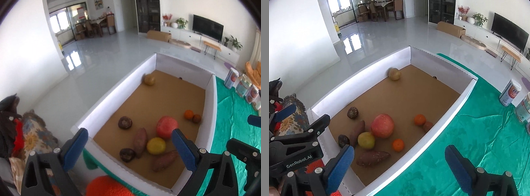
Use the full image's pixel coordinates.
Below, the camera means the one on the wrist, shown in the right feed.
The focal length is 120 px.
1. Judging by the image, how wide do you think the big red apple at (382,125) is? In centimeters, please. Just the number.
6
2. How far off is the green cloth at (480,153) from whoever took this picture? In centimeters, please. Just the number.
25
